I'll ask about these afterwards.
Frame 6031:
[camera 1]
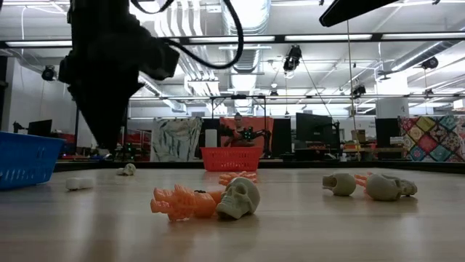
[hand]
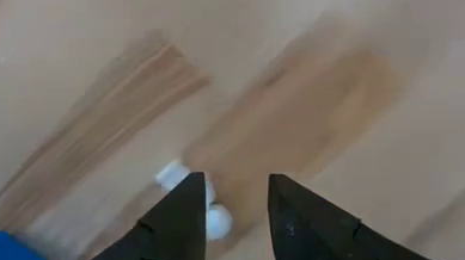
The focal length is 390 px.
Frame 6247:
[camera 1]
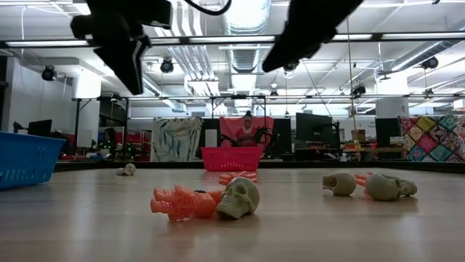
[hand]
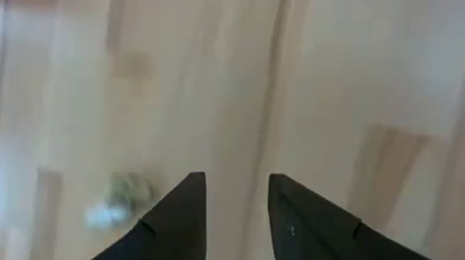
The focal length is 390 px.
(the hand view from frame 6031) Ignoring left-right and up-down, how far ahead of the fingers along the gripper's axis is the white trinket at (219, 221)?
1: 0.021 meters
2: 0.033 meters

2

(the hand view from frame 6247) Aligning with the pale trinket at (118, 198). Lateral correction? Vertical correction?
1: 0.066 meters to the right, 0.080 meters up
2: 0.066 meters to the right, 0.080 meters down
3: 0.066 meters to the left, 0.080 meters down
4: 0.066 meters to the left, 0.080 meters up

3

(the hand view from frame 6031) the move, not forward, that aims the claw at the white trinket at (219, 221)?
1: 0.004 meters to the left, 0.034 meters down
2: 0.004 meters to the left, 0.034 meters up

1

